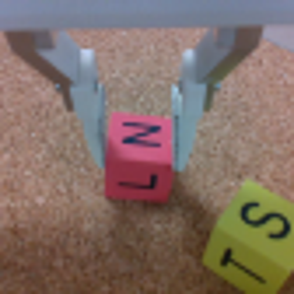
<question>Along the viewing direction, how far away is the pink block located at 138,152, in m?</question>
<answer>0.183 metres</answer>
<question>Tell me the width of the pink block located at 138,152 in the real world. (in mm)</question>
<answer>31 millimetres</answer>
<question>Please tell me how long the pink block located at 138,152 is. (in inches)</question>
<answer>1.7 inches</answer>
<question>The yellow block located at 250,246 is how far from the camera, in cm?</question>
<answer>15.3 centimetres</answer>
